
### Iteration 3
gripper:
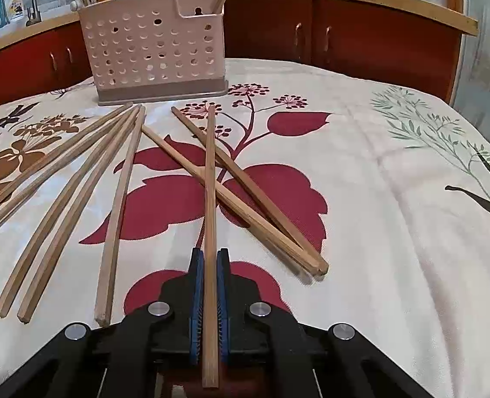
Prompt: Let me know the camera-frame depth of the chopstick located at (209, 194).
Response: 16.9 centimeters


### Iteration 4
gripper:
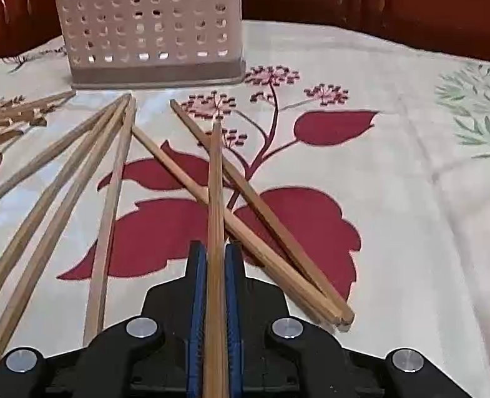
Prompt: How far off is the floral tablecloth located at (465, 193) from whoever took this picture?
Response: 22.7 centimeters

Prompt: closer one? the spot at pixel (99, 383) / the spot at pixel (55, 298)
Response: The spot at pixel (99, 383)

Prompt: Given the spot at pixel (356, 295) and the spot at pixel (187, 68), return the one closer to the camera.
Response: The spot at pixel (356, 295)

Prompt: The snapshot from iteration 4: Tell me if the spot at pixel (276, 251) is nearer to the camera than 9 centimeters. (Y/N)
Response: N

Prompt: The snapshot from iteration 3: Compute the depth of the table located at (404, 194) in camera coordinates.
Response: 18.0 centimeters

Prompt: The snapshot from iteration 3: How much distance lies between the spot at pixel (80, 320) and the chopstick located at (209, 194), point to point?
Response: 10.8 centimeters

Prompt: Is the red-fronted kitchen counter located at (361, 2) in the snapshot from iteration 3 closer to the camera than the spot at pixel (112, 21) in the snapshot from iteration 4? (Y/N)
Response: N

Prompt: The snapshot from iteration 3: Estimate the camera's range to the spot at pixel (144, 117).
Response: 27.2 centimeters

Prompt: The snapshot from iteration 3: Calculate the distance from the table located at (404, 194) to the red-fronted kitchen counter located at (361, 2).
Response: 55.0 centimeters

